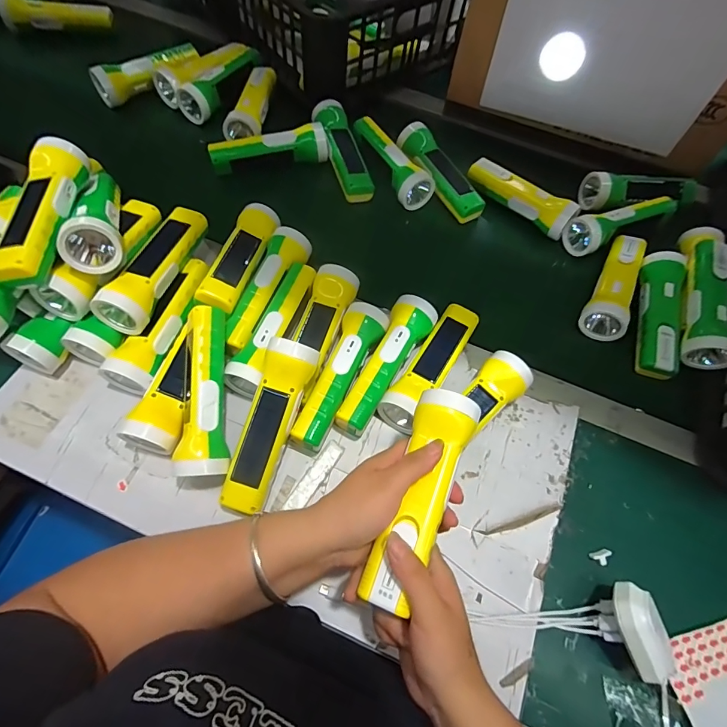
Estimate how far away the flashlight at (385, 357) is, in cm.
46.2
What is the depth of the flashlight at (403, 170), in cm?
61.5
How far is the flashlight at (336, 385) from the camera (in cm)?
45.5
